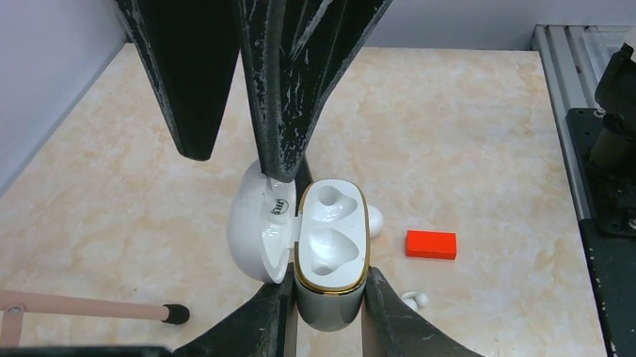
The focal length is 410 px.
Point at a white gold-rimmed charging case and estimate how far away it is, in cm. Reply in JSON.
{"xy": [320, 237], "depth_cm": 12.7}
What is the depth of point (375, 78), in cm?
61.2
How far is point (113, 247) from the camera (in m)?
0.465
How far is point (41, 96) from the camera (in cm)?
61.3
